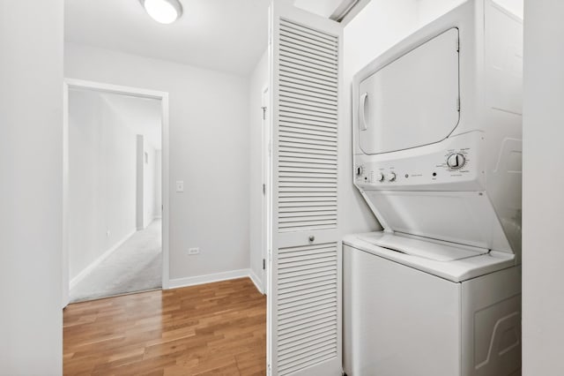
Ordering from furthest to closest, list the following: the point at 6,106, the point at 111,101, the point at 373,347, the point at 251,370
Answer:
the point at 111,101
the point at 251,370
the point at 373,347
the point at 6,106

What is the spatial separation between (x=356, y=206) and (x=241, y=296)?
172 cm

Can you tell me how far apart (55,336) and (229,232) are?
2300mm

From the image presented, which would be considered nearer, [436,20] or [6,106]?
[6,106]

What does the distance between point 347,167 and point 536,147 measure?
3.14ft

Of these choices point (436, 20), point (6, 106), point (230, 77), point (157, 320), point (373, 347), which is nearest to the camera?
point (6, 106)

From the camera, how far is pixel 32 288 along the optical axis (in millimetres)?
627

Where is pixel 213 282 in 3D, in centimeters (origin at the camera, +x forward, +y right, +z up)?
(285, -88, -121)

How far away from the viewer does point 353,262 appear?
1334mm

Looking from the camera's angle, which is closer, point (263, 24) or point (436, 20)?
point (436, 20)

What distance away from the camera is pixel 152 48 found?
2.43m

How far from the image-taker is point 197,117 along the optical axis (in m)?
2.81

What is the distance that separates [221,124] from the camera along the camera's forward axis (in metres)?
2.93

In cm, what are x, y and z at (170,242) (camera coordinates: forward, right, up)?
(267, -134, -65)

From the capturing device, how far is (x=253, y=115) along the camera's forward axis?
2.93 metres

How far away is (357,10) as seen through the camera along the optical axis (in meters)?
1.26

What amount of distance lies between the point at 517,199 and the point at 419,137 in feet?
1.62

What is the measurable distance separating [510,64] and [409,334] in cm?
125

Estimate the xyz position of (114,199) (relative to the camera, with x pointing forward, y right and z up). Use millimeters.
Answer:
(4184, -3163, -208)

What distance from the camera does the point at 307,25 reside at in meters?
1.25

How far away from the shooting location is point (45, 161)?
67 centimetres

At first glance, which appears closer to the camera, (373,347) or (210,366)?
(373,347)

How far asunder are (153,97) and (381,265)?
2882 millimetres
